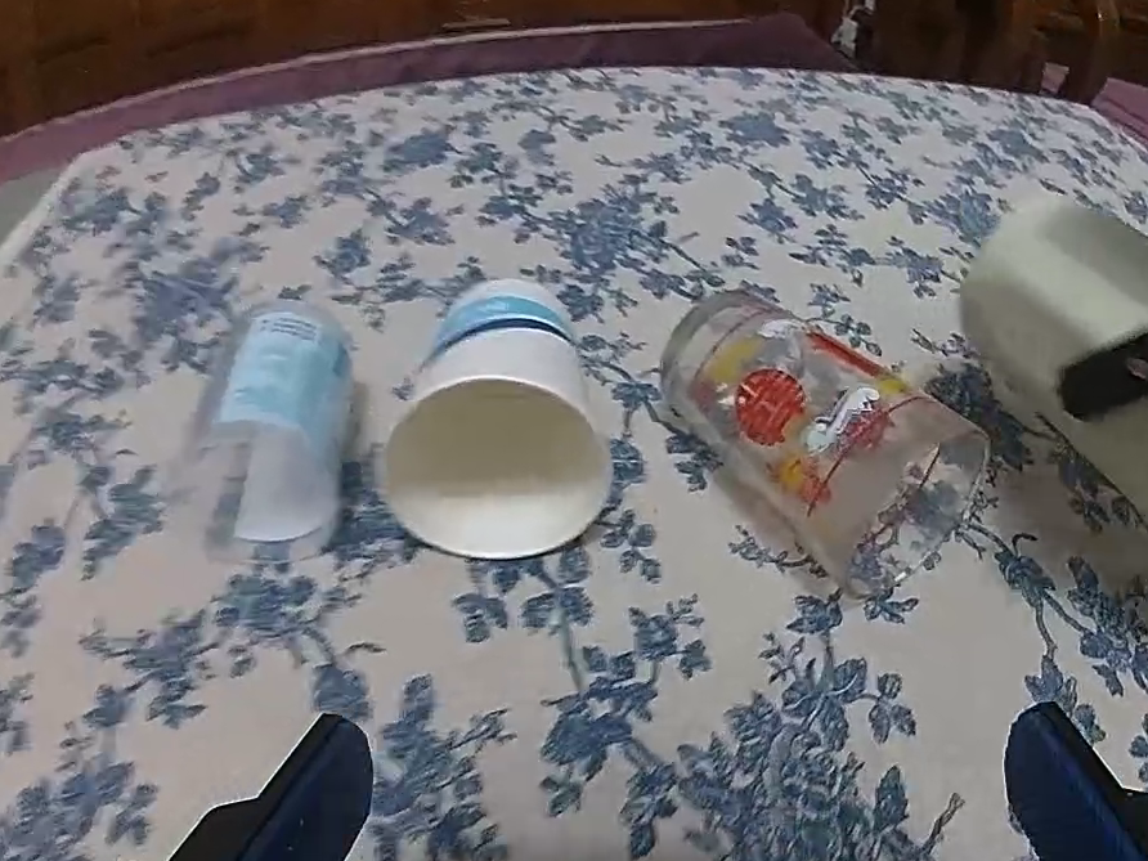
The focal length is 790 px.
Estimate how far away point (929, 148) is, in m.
0.530
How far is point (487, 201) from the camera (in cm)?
41.7
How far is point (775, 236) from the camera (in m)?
0.411
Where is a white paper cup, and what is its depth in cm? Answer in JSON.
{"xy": [496, 463], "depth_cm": 23.7}
